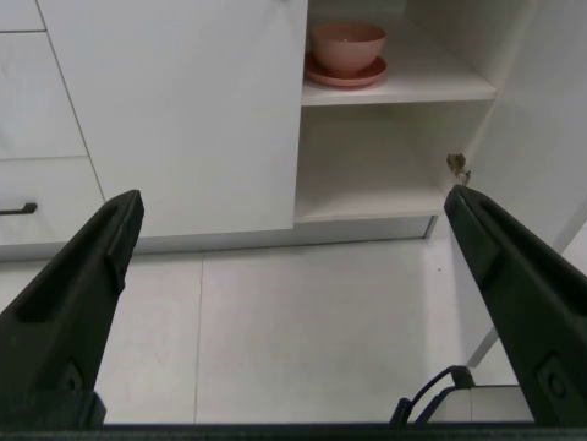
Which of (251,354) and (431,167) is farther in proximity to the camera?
(431,167)

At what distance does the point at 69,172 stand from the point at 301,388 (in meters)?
0.578

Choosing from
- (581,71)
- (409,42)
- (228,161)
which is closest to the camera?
(581,71)

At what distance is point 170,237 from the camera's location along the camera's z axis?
89.0 cm

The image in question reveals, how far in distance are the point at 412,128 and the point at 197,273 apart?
0.656m

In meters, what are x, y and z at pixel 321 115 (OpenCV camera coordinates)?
(0.078, -0.294, 1.146)

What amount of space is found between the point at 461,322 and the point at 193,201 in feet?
1.981

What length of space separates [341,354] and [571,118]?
1.795 feet

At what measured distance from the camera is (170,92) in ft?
2.131

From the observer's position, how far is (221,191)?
2.588ft

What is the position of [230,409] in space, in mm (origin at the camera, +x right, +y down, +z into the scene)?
(-110, 331, 692)

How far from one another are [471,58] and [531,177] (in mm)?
274

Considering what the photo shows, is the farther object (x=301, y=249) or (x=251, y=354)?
(x=301, y=249)

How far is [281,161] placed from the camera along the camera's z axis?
2.516ft

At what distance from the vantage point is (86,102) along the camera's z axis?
63.8 centimetres

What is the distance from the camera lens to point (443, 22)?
2.977ft

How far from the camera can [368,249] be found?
0.973 m

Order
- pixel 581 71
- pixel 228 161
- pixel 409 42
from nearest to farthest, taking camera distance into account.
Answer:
pixel 581 71 < pixel 228 161 < pixel 409 42

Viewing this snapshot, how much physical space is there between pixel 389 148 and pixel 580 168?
48.1 centimetres

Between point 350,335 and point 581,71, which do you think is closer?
point 581,71

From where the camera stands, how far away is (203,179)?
76.4cm

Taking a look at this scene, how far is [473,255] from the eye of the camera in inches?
4.52

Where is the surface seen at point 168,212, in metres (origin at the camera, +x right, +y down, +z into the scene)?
(-0.253, -0.016, 0.802)
